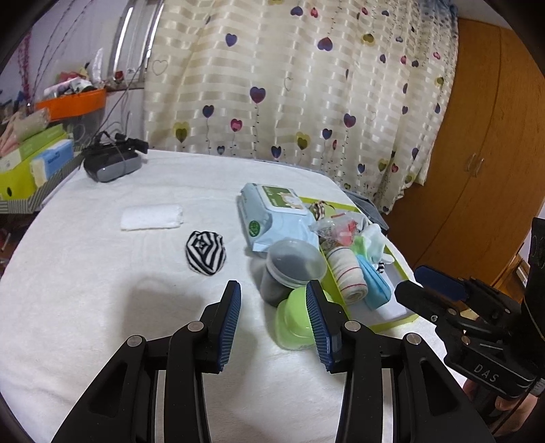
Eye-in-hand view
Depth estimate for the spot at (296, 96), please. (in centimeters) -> 65.4cm.
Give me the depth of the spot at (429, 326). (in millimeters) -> 256mm.
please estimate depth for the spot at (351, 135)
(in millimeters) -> 847mm.
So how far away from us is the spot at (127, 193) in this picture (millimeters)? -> 331mm.
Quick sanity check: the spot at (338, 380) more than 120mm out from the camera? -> Yes.
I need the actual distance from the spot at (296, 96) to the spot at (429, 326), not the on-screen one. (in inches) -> 31.0in.
